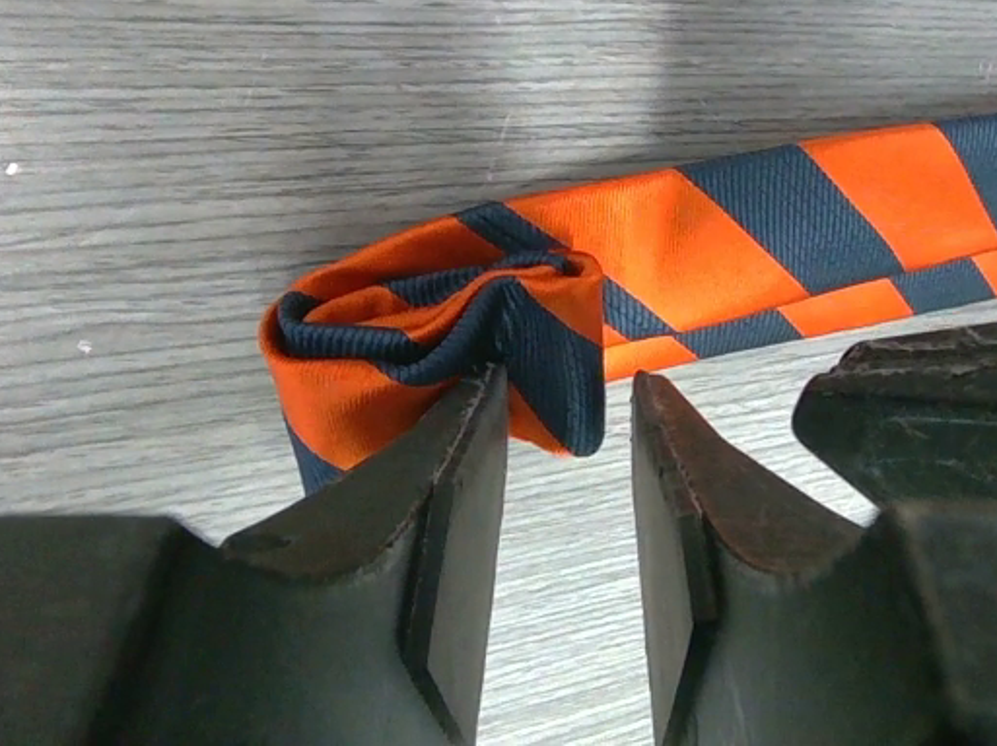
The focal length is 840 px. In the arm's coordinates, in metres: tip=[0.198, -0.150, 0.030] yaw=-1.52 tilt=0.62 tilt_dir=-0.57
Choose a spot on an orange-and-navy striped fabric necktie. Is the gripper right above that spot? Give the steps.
Orange-and-navy striped fabric necktie: pixel (587, 284)
Where the gripper would land: (565, 385)
Gap right in the picture: about 0.001 m
Gap up in the picture: about 0.022 m
Picture right, in the arm's axes = (cos(yaw), sin(yaw)) = (cos(-1.52), sin(-1.52)) = (0.051, -0.999)
Picture up, in the arm's axes = (-sin(yaw), cos(yaw)) = (0.999, 0.051)
Move = gap right * picture right + gap up * picture up = 0.001 * (0.051, -0.999) + 0.022 * (0.999, 0.051) = (0.022, 0.000) m
New position = tip + move = (0.198, -0.150) + (0.022, 0.000) = (0.220, -0.150) m
Distance to move = sqrt(0.022^2 + 0.000^2) = 0.022 m
Lined up (within 0.02 m)? 0.022 >= 0.02, so no
